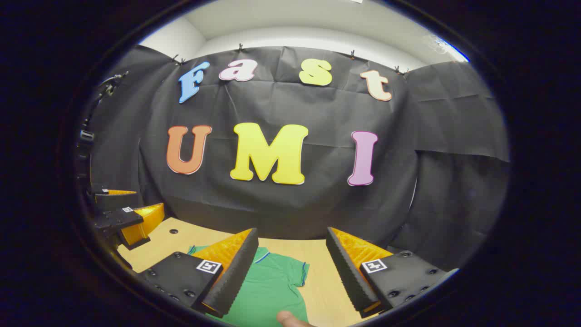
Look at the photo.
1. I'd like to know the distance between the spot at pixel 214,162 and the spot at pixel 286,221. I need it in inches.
19.8in
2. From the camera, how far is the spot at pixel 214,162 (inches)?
26.1in
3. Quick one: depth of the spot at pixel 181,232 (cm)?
53.5cm
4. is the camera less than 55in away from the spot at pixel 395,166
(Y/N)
Y
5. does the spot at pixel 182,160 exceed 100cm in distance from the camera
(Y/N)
N
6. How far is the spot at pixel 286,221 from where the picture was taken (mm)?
693mm
